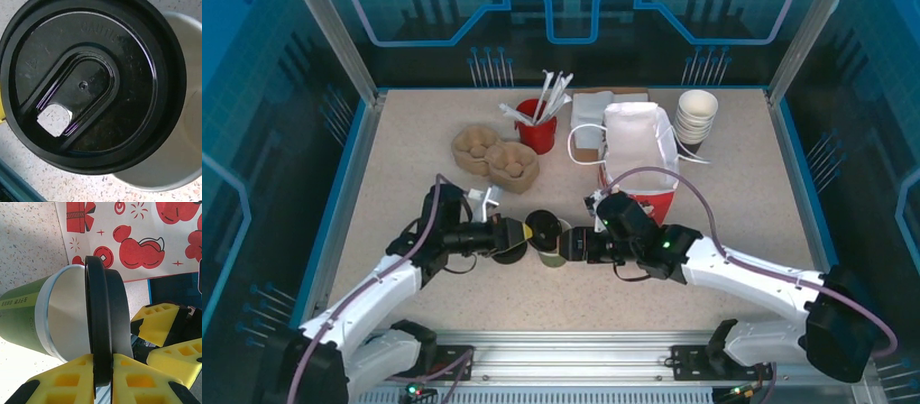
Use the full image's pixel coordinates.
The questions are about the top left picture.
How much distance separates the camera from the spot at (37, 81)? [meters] approximately 0.119 meters
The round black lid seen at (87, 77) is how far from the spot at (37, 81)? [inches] approximately 0.9 inches
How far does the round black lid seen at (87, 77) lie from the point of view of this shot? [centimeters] approximately 11.5 centimeters
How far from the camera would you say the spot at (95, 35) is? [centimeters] approximately 11.0 centimeters
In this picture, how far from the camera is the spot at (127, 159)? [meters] approximately 0.112 meters
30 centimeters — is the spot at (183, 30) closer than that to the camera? yes
